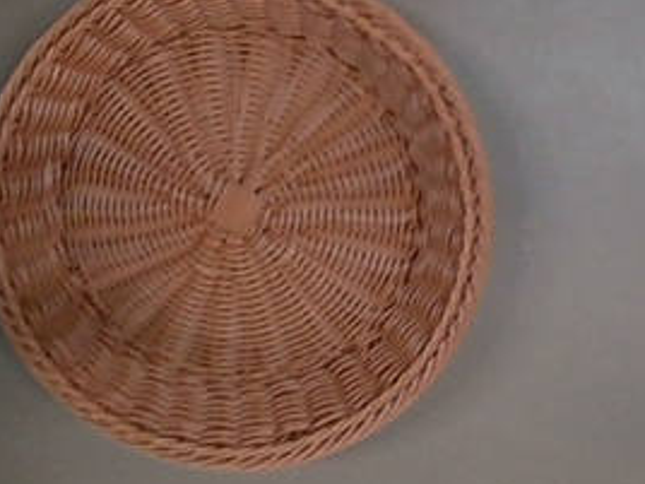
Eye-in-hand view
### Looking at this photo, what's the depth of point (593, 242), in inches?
Estimated at 22.6 inches.

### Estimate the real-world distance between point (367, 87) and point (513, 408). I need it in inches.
approx 8.7 inches

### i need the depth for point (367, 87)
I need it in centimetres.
Approximately 54.3 centimetres.

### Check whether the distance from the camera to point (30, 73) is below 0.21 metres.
no

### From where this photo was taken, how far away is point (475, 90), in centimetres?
Maybe 55.7 centimetres.

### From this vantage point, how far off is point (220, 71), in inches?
21.4 inches.

